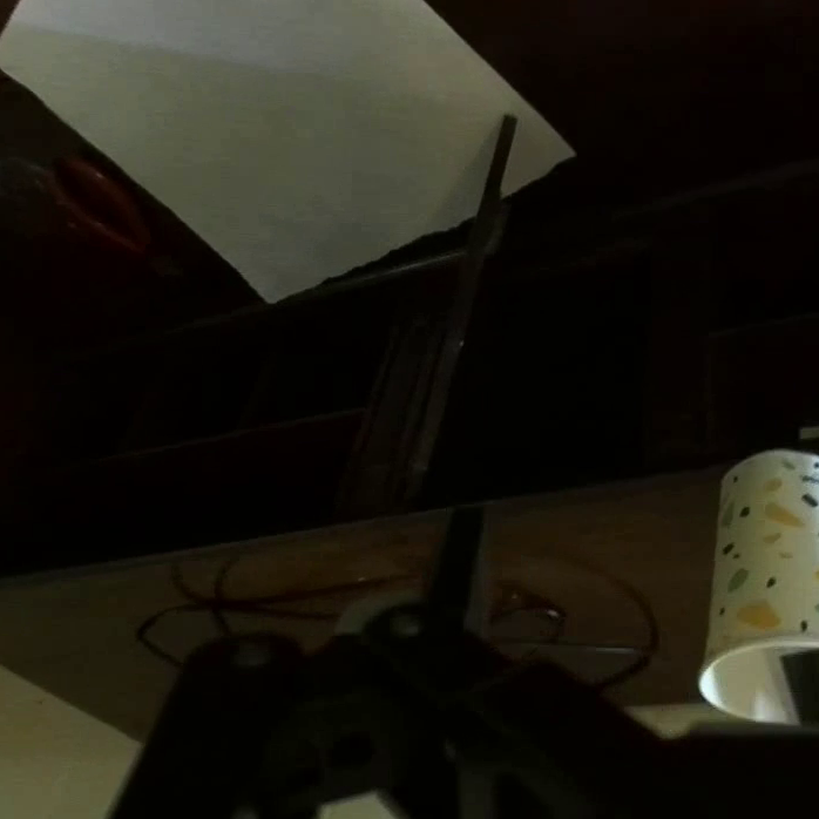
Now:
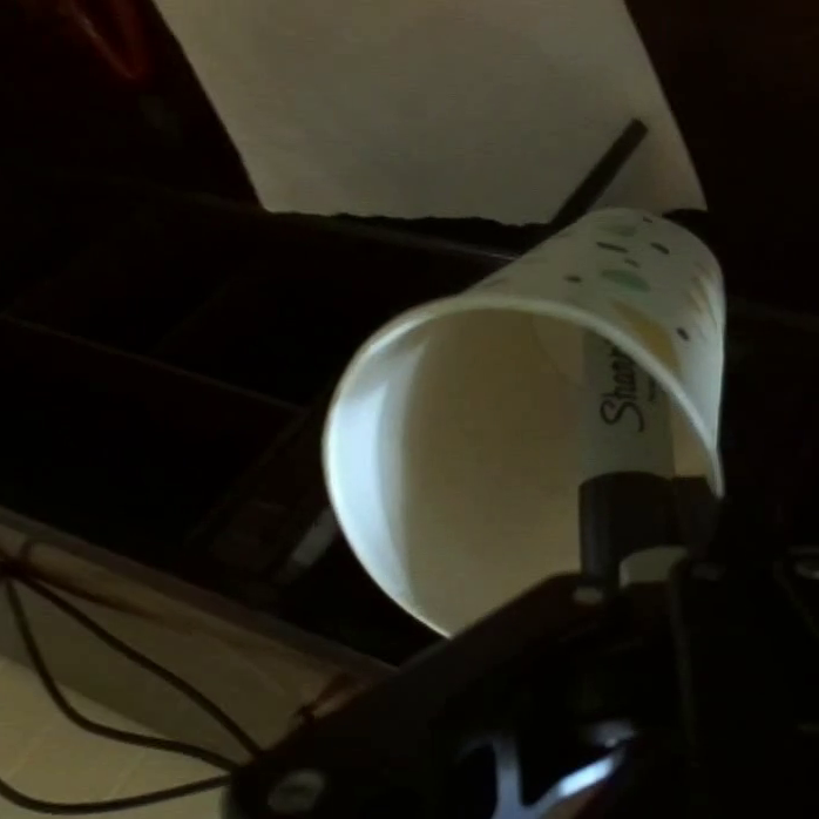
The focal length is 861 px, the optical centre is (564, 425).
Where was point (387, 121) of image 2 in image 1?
[337, 194]
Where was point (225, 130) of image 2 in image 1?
[218, 257]
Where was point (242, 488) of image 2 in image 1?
[354, 464]
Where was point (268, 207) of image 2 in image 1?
[268, 300]
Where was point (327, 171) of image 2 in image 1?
[305, 252]
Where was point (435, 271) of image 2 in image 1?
[410, 288]
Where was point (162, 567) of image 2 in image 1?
[329, 526]
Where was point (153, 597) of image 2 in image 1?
[330, 551]
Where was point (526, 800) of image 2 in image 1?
on the gripper
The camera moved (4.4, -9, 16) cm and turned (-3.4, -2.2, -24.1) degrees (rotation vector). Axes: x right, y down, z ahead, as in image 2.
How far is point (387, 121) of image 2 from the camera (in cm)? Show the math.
In image 1: (337, 194)
Lens distortion: small
Without the rotation = (337, 194) rotated by (3.4, 2.2, 24.1) degrees = (493, 74)
Parallax in x = 493 - 387 = 106 px
Pixels from centre = 493 - 564 = -71 px
Depth = (focal length · move right - pixels from centre · move ahead) / parallax = (861 · 4.4 - (-71) · 16) / 106 = (3788.4 - (-1136)) / 106 = 4924.4 / 106 = 46.5 cm
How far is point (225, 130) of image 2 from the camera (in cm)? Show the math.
In image 1: (218, 257)
Lens distortion: small
Without the rotation = (218, 257) rotated by (3.4, 2.2, 24.1) degrees = (358, 86)
Parallax in x = 358 - 225 = 133 px
Pixels from centre = 358 - 564 = -206 px
Depth = (focal length · move right - pixels from centre · move ahead) / parallax = (861 · 4.4 - (-206) · 16) / 133 = (3788.4 - (-3296)) / 133 = 7084.4 / 133 = 53.3 cm
